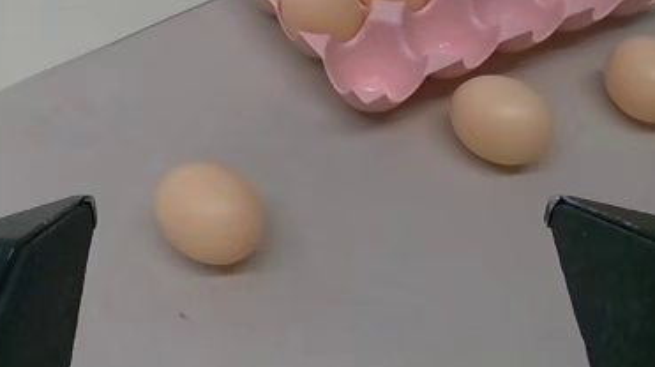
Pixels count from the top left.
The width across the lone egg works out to 0.043 m.
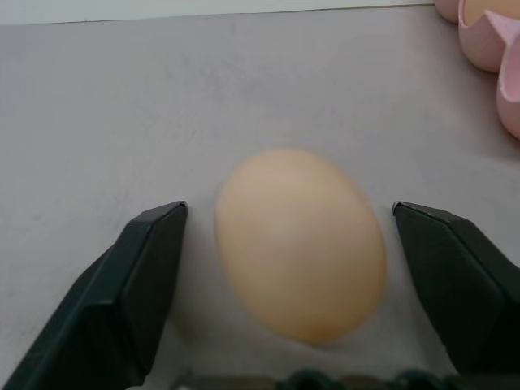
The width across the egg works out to 0.046 m.
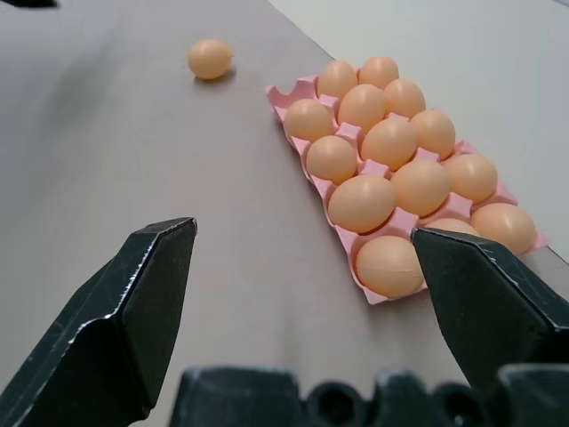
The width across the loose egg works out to 0.046 m.
